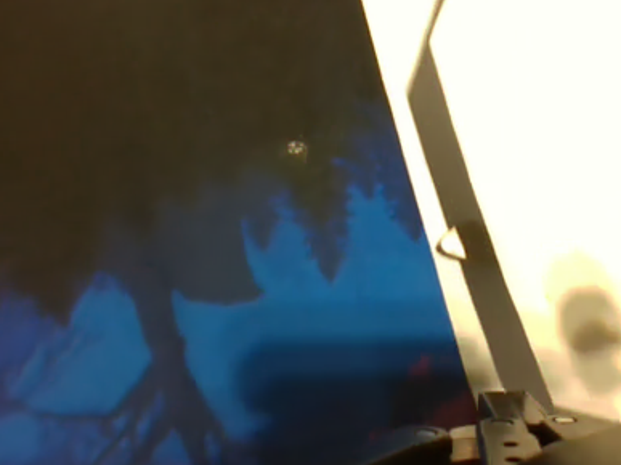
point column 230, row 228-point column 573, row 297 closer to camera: Point column 573, row 297.
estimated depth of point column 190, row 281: 0.298 m.
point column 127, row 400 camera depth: 0.296 m.
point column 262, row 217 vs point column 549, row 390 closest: Point column 549, row 390.
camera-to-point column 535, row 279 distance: 0.252 m.
